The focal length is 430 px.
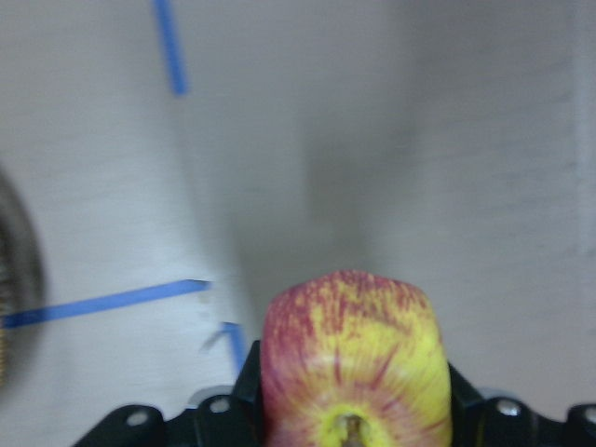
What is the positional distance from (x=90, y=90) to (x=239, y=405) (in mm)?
192

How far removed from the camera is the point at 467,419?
115 millimetres

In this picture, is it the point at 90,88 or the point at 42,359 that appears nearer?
the point at 90,88

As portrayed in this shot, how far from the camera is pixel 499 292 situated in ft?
0.85

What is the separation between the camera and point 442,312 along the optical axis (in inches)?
10.25

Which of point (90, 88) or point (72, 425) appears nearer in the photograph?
point (90, 88)

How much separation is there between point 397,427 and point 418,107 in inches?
6.92

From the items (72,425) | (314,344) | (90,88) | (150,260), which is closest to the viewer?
(314,344)

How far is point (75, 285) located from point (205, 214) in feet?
0.29

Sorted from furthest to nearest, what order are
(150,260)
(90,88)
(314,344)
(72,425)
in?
(72,425)
(150,260)
(90,88)
(314,344)

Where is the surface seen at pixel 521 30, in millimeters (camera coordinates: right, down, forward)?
(116, -102, 227)

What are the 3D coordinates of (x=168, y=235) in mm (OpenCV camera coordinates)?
(-77, 7, 247)

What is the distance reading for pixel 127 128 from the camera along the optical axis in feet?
0.77

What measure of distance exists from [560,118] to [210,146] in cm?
19.3

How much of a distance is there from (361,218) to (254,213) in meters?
0.06

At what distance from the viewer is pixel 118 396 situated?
26.8 centimetres

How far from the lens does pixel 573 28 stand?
0.23 m

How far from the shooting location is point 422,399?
0.356 feet

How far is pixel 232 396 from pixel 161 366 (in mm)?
167

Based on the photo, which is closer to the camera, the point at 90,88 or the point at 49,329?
the point at 90,88

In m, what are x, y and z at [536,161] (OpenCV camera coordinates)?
(0.132, -0.034, 0.242)

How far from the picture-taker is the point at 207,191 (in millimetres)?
242

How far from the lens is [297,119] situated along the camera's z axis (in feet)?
0.77
